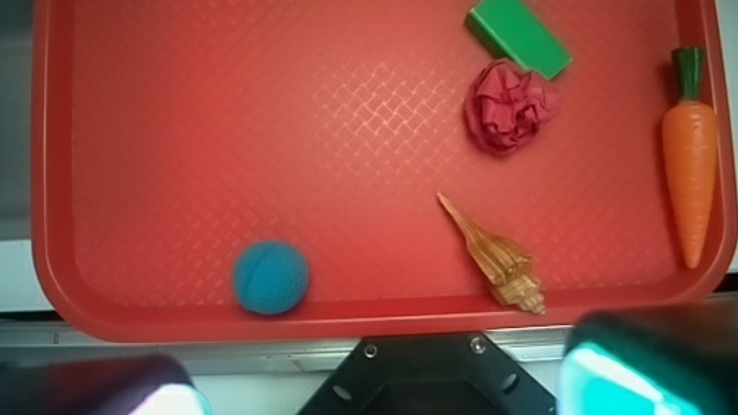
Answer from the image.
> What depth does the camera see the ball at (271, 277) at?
Roughly 25 cm.
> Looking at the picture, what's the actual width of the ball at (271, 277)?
Close to 4 cm.
